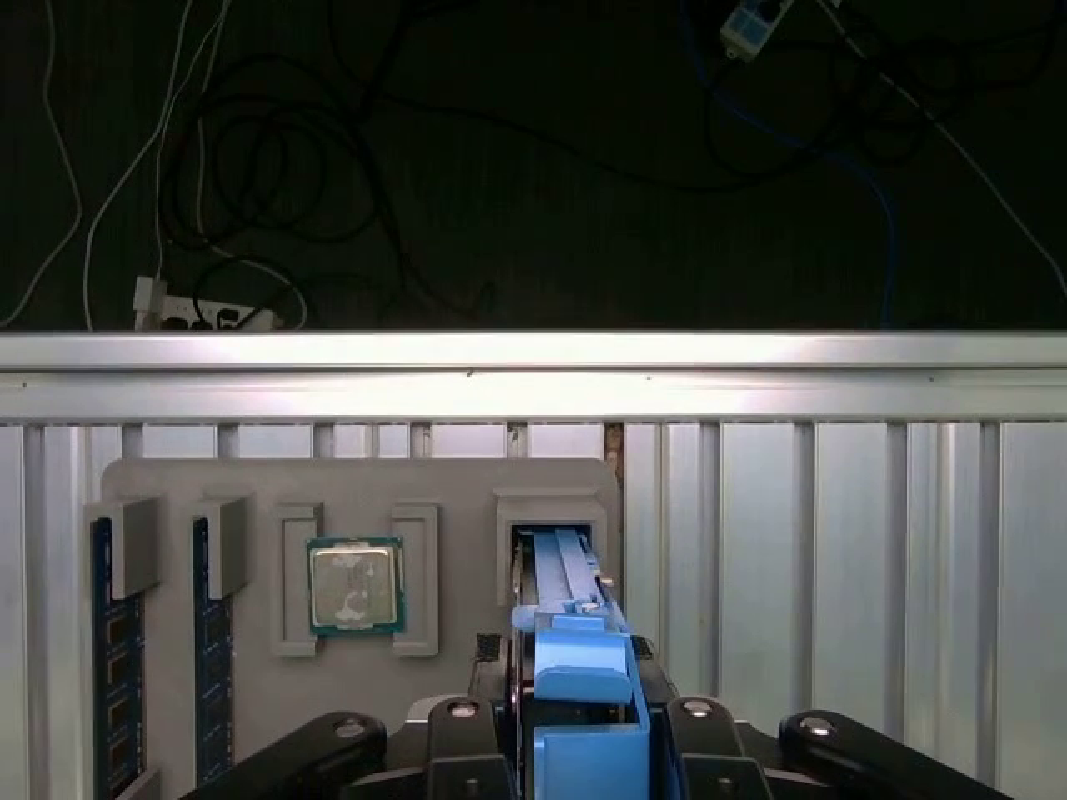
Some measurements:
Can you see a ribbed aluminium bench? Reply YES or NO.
YES.
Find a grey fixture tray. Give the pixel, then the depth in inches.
(452, 487), 10.4 inches
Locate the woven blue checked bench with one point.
Woven blue checked bench not found.
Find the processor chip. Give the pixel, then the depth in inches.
(354, 584), 9.9 inches
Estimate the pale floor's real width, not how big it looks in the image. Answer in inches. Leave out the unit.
Can't see any pale floor.
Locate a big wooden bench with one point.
Not in this picture.
